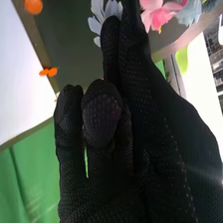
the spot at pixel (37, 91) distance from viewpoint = 8 inches.
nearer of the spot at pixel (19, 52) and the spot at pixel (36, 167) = The spot at pixel (19, 52).
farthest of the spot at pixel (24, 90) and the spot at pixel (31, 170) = The spot at pixel (31, 170).
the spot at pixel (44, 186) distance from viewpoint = 42 inches.
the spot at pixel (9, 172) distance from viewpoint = 40 inches.
